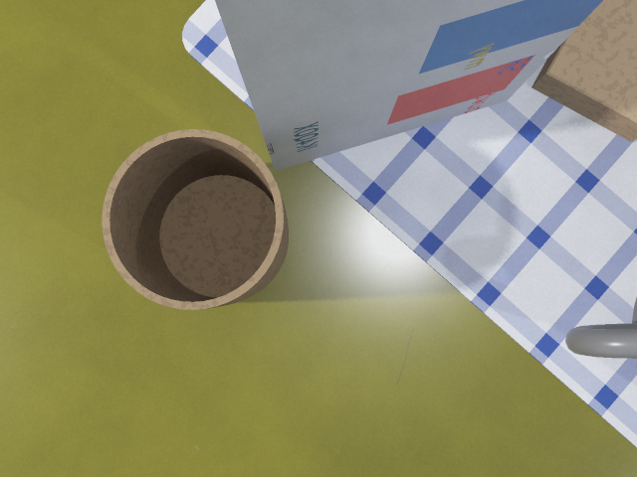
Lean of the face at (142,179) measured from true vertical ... 0°
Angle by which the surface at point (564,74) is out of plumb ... 89°
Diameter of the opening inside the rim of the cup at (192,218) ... 5.4 cm
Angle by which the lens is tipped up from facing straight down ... 4°
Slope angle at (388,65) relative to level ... 90°
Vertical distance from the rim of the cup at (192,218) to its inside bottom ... 7.0 cm
